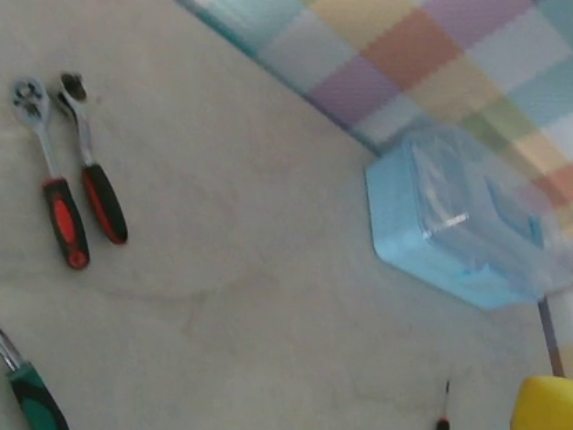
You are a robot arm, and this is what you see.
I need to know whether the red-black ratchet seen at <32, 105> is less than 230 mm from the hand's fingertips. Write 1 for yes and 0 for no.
0
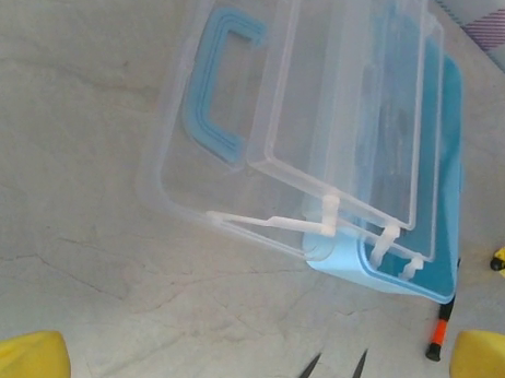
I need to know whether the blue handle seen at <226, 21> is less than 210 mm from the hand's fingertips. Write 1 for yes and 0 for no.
0
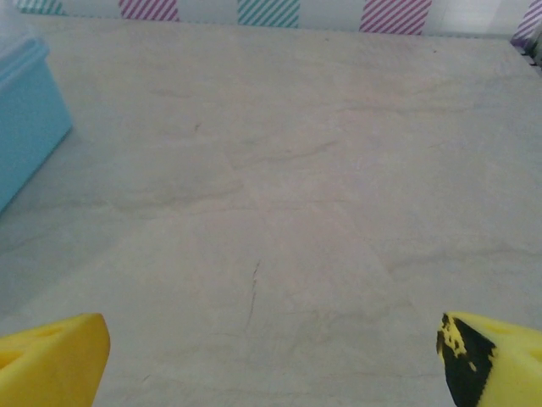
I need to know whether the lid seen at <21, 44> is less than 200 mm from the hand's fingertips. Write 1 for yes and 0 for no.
0
